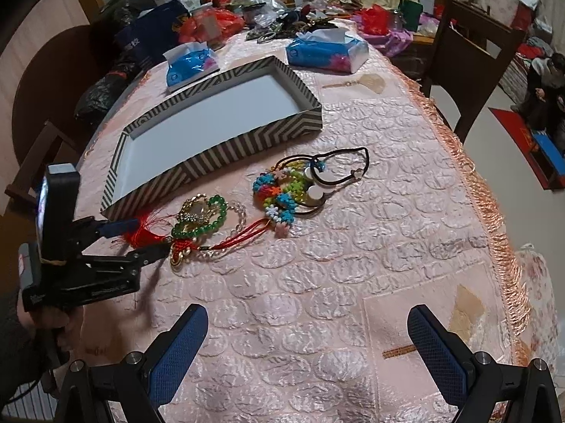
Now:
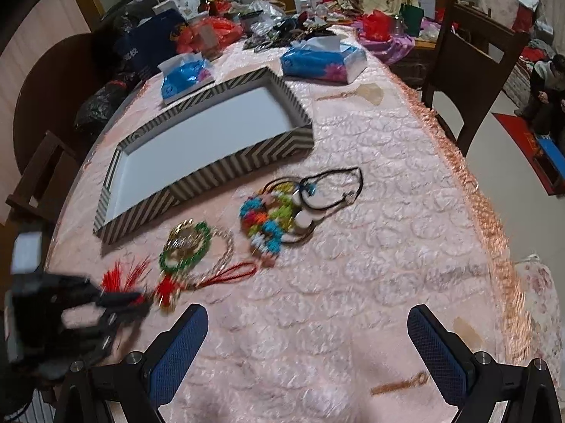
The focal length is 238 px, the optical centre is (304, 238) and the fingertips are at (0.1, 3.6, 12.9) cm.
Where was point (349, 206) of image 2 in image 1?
[356, 182]
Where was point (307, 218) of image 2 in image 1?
[318, 191]
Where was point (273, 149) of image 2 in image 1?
[283, 130]
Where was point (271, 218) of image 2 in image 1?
[284, 191]
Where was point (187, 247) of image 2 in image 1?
[199, 221]
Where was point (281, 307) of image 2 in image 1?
[295, 274]
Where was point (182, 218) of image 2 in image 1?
[194, 194]
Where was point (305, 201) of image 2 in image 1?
[317, 176]
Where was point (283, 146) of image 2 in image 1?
[293, 128]
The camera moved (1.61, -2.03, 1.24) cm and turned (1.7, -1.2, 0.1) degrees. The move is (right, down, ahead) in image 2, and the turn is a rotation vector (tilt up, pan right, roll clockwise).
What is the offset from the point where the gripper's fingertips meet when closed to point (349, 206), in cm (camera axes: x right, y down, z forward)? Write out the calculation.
In image 1: (356, 182)
Lens distortion: too large to triangulate
Depth by eye ≈ 22.8 cm
Right of the camera ≈ 4.4 cm
Down from the camera ≈ -3.2 cm
Offset = (right, down, depth) - fingertips = (4.4, -3.2, 22.8) - (0.1, 3.6, 12.9) = (4.3, -6.8, 9.9) cm
If I closed now, would that point be between the fingertips? no
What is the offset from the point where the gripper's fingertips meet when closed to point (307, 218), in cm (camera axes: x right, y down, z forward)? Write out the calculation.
In image 1: (318, 191)
Lens distortion: small
Corrected for the turn = (318, 191) rotated by (-1.7, 1.2, -0.1) degrees = (323, 198)
Disparity in y = 198 - 218 = -20 px
Pixels from centre = 198 - 238 = -40 px
Depth = (focal length · move down - pixels from centre · move ahead) / disparity = (238 · (-2.03) - (-40) · 1.24) / (-20) = (-483.14 - (-49.6)) / (-20) = -433.54 / (-20) = 21.7 cm
Right of the camera = (x - centre x) · depth / focal length = (307 - 304) · 21.7 / 238 = 0.3 cm
Down from the camera = (y - centre y) · depth / focal length = (218 - 238) · 21.7 / 238 = -1.8 cm
Offset = (right, down, depth) - fingertips = (0.3, -1.8, 21.7) - (0.1, 3.6, 12.9) = (0.2, -5.4, 8.8) cm
If I closed now, would that point be between the fingertips? no
